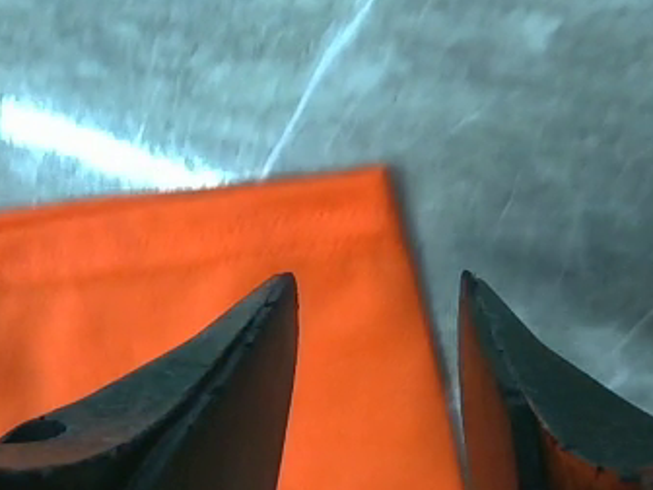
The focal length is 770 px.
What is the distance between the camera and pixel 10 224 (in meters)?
0.213

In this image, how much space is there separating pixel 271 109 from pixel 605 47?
0.077 metres

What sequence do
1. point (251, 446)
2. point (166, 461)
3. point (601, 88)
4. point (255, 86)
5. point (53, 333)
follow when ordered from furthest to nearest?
point (53, 333) → point (255, 86) → point (601, 88) → point (251, 446) → point (166, 461)

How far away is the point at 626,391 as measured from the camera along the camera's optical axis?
17.7cm

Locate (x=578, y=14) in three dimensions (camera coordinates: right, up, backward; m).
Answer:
(0.052, 0.048, -0.153)

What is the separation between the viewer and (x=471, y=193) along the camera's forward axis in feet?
0.566

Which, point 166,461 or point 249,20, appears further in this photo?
point 249,20

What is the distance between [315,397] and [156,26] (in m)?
0.100

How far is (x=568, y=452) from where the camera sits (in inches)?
2.51

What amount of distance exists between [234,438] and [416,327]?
0.092 m

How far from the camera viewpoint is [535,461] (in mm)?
66

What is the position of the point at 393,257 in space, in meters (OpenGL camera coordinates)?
(0.016, -0.003, -0.183)

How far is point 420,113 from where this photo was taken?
17.0cm

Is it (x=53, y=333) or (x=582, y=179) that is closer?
(x=582, y=179)

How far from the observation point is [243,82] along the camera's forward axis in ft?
0.592

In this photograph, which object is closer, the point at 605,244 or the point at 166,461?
the point at 166,461

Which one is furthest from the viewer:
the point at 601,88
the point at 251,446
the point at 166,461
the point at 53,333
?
the point at 53,333

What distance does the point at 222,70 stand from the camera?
0.594ft

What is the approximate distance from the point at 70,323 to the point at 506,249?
0.118 metres

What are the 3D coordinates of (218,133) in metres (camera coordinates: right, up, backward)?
(-0.026, 0.027, -0.187)

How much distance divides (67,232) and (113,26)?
0.056 m

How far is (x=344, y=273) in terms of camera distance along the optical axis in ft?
0.617

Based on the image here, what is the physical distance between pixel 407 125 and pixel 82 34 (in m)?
0.083
